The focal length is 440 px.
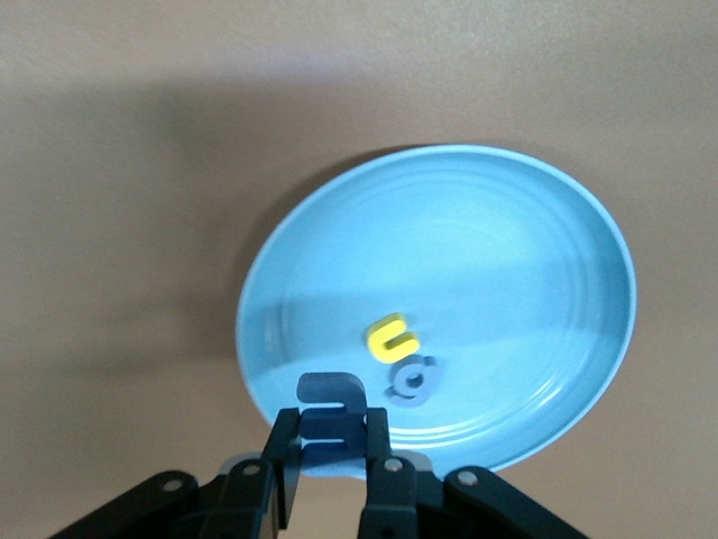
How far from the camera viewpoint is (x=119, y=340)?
236mm

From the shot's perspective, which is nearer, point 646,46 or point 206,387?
point 646,46

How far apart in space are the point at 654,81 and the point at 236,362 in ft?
0.820

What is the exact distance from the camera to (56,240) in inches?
8.27

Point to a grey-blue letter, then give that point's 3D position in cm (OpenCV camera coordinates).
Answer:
(413,378), at (3.0, 6.2, 25.0)

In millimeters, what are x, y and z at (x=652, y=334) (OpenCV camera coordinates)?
(170, 37, 252)

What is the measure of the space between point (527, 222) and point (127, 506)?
0.623 feet

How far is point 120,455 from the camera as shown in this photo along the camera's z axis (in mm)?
272

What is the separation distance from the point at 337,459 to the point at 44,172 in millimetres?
182

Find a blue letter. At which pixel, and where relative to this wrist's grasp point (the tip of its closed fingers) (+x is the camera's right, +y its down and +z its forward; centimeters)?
[344,427], offset (0.5, -0.9, -2.3)

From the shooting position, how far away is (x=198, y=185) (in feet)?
0.664

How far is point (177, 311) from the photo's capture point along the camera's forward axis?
230 millimetres

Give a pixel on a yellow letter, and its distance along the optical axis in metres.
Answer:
(395, 336), 0.231 metres

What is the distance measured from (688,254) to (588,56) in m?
0.122

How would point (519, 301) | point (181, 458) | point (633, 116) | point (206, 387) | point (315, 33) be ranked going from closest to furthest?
1. point (315, 33)
2. point (633, 116)
3. point (519, 301)
4. point (206, 387)
5. point (181, 458)

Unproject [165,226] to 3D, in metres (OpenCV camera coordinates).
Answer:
(-0.095, -0.022, 0.210)

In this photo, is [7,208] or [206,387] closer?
[7,208]

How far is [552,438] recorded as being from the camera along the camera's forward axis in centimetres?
24.6

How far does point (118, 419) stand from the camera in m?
0.260

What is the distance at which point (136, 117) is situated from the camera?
18.8cm
